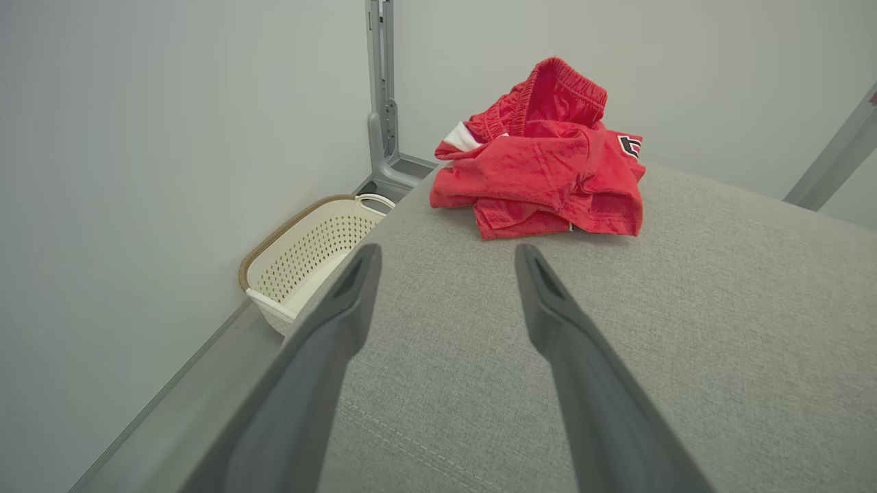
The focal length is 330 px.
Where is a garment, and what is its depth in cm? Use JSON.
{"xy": [547, 163], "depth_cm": 28.5}
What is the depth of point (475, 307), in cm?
27.5
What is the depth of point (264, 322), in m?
0.61
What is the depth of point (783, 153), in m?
0.63
